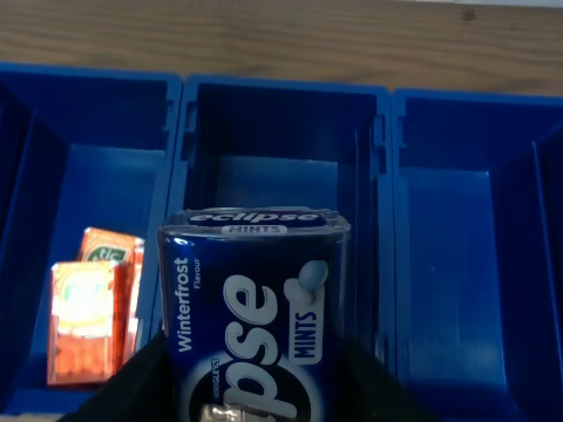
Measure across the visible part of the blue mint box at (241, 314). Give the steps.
Real span ≈ 3.6 cm
Endpoints: (164, 314), (343, 314)
Apparent span = 343 − 164 = 179 px
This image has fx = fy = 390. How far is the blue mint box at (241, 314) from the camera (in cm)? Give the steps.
Depth = focal length × real span ÷ apparent span = 390 × 3.6 ÷ 179 = 7.8 cm
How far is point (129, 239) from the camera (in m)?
0.225
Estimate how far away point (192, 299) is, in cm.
7.6
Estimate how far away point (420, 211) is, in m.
0.250
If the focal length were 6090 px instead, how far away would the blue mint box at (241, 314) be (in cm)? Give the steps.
Depth = focal length × real span ÷ apparent span = 6090 × 3.6 ÷ 179 = 122.5 cm
